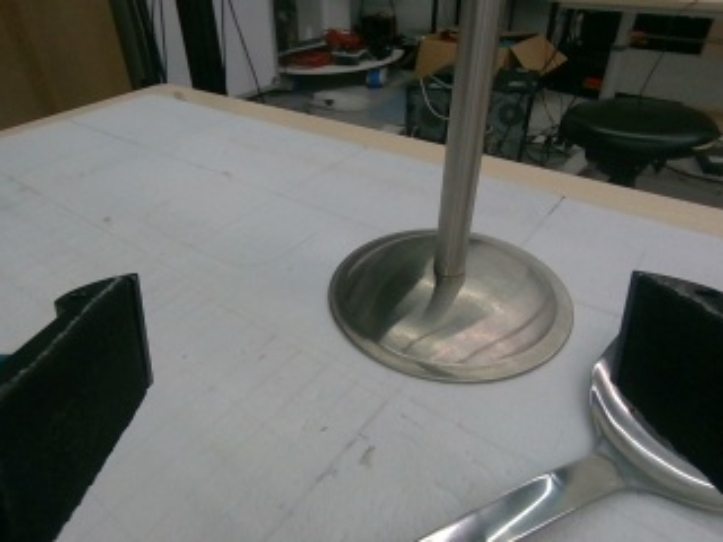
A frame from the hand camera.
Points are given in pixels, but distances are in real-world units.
Going straight from the spot at pixel (556, 62) to the spot at pixel (715, 389) covers 2.548 metres.
The estimated distance from the spot at pixel (685, 193) to the spot at pixel (132, 127) is 1.763 metres.
The depth of the spot at pixel (120, 335) is 0.076 metres.
The direct distance between the spot at pixel (120, 335) and the spot at pixel (595, 407) works out to 0.226 metres.
The camera is separated from the spot at pixel (595, 407) by 0.238 metres.
